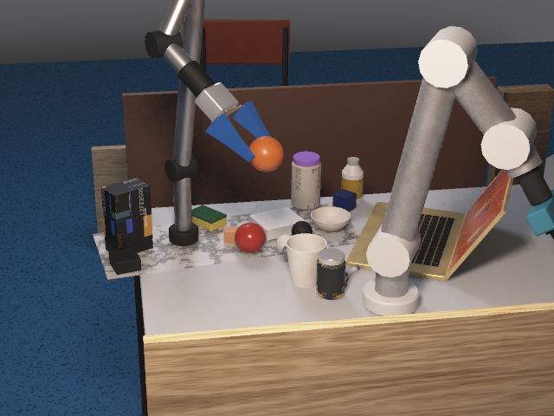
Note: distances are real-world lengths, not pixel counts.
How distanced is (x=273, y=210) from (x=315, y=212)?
0.105 meters

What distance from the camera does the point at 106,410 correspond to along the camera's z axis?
329.5 cm

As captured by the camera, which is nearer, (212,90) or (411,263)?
(212,90)

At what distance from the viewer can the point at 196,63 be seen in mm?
2028

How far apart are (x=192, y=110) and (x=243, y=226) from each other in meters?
0.304

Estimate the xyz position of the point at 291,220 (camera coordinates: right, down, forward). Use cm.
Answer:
(3.5, 3.1, 244.7)

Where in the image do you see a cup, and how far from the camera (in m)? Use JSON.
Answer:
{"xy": [304, 258], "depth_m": 2.163}

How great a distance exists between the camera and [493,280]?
2245 mm

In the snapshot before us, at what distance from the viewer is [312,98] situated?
113.99 inches

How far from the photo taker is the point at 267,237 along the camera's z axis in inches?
94.72

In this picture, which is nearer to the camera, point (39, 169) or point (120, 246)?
point (120, 246)

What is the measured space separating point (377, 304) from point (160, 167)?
1038 millimetres

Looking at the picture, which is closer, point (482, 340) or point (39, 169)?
point (482, 340)

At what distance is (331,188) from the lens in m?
3.031

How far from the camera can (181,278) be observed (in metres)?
2.241

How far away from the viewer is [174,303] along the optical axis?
214.2cm

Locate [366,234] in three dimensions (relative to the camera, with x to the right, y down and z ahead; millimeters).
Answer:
(218, 64, 2419)

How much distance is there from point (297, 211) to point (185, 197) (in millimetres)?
349
